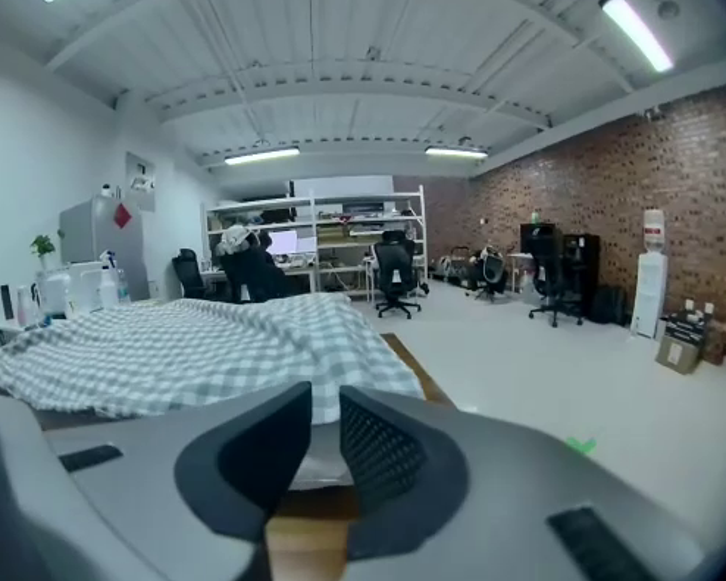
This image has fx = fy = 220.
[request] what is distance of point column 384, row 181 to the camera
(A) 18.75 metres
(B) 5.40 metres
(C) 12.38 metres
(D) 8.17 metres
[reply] B
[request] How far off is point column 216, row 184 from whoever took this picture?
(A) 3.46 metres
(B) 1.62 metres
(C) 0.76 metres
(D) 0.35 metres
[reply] A
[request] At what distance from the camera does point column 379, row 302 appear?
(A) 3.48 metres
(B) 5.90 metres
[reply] A
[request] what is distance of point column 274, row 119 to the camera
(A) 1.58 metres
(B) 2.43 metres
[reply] B
